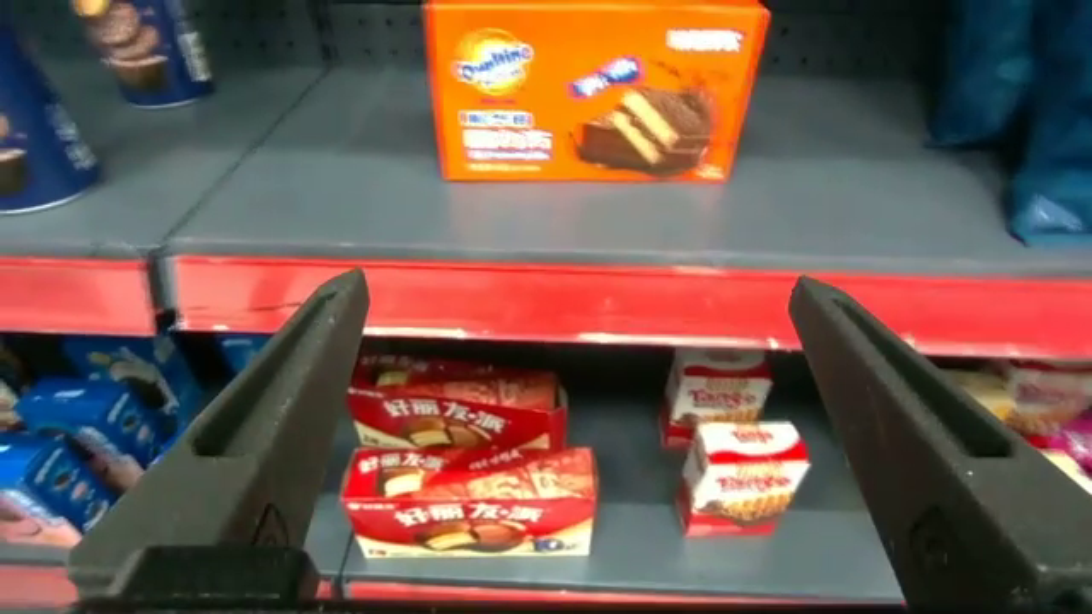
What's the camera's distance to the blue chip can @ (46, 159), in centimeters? 30.7
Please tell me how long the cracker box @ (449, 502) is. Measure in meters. 0.226
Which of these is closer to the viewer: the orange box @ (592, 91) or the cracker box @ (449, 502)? orange box
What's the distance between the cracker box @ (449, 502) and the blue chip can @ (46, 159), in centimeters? 37.6
